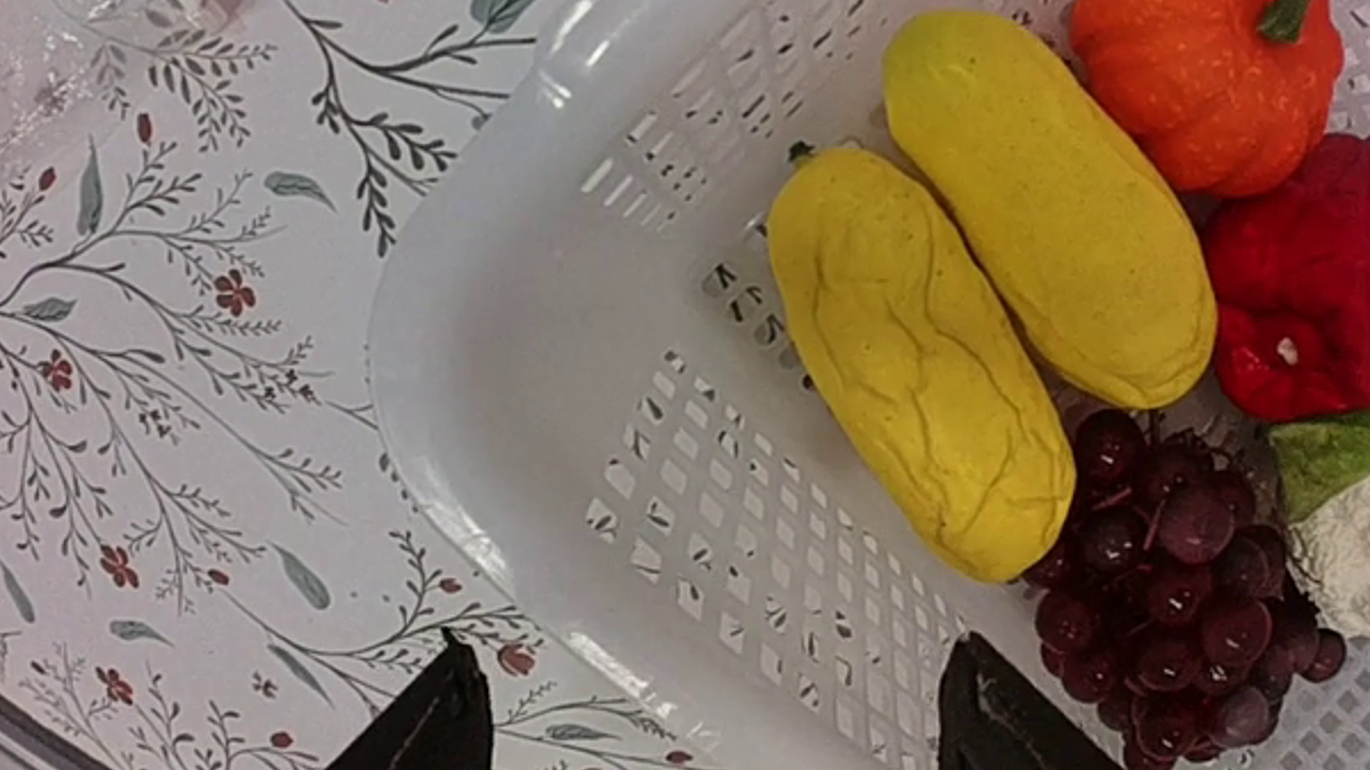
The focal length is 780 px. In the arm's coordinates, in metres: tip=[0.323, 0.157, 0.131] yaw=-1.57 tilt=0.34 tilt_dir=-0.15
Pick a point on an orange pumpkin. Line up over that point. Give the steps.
Orange pumpkin: at (1204, 33)
Going straight down, the gripper lands at: (696, 536)
Offset right in the image ≈ 0.120 m
Offset up in the image ≈ 0.101 m
Image right, in the arm's axes = (cos(yaw), sin(yaw)) = (cos(-1.57), sin(-1.57)) = (0.001, -1.000)
Image up, in the arm's axes = (-sin(yaw), cos(yaw)) = (1.000, 0.001)
Move = offset right × image right + offset up × image up = 0.120 × (0.001, -1.000) + 0.101 × (1.000, 0.001) = (0.101, -0.120) m
Goal = tip + move = (0.323, 0.157) + (0.101, -0.120) = (0.424, 0.037) m
Length of the move = √(0.101² + (-0.120)²) = 0.157 m
Lined up already (within 0.02 m)? 0.157 ≥ 0.02, so no
